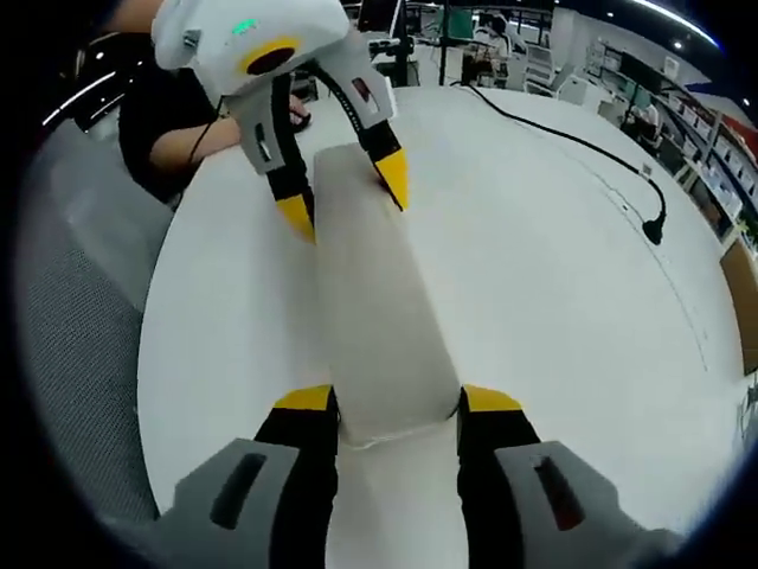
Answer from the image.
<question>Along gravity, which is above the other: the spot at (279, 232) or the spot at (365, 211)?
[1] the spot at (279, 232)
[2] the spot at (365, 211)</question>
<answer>[2] the spot at (365, 211)</answer>
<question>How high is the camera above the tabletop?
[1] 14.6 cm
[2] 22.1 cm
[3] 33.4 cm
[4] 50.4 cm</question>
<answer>[1] 14.6 cm</answer>
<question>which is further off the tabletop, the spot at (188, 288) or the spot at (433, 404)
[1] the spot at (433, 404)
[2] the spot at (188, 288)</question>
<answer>[1] the spot at (433, 404)</answer>
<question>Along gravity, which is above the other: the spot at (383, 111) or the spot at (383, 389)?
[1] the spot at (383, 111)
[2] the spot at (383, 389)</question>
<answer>[1] the spot at (383, 111)</answer>
